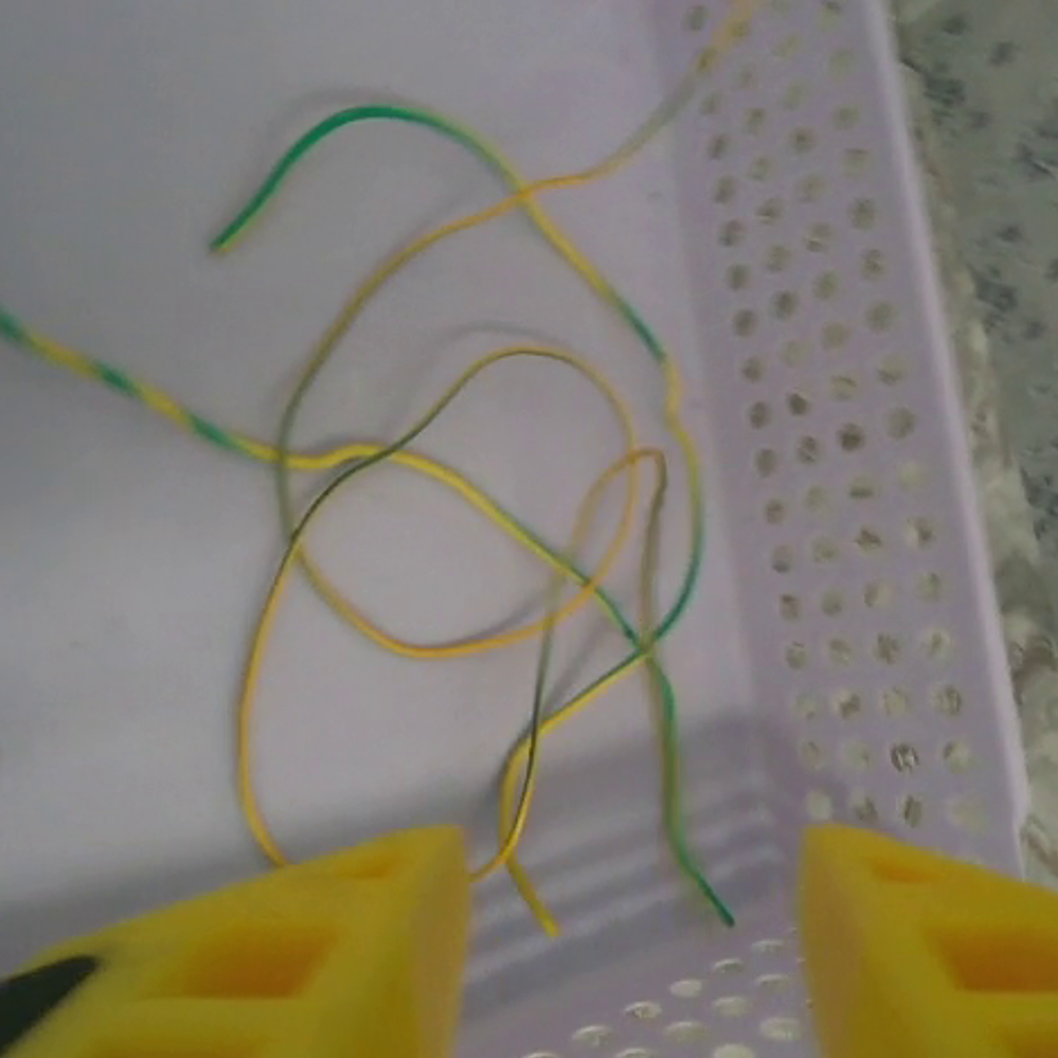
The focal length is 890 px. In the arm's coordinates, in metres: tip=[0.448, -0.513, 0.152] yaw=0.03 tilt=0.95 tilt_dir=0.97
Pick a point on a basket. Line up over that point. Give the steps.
Basket: pixel (64, 136)
Spot straight below the gripper: (267, 828)
Offset right in the picture ≈ -0.058 m
Offset up in the picture ≈ 0.136 m
Picture right, in the arm's axes = (cos(yaw), sin(yaw)) = (cos(0.03), sin(0.03)) = (1.000, 0.030)
Picture up, in the arm's axes = (-sin(yaw), cos(yaw)) = (-0.030, 1.000)
Move = offset right × picture right + offset up × picture up = -0.058 × (1.000, 0.030) + 0.136 × (-0.030, 1.000) = (-0.062, 0.134) m
Goal = tip + move = (0.448, -0.513) + (-0.062, 0.134) = (0.386, -0.379) m
Distance to move = √((-0.062)² + 0.134²) = 0.148 m
Lined up to begin with (within 0.02 m)? 0.148 ≥ 0.02, so no
